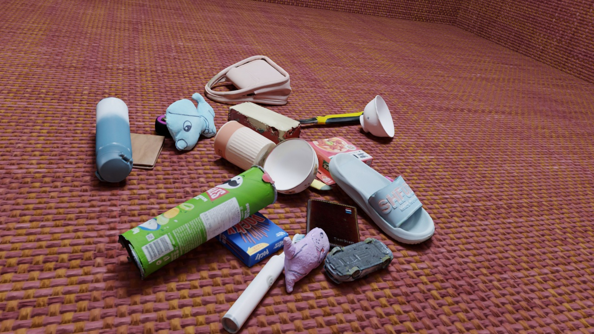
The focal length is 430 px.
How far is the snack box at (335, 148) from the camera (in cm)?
94.9
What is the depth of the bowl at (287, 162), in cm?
84.0
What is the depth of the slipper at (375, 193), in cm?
81.1
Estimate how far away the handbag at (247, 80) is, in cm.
123.1
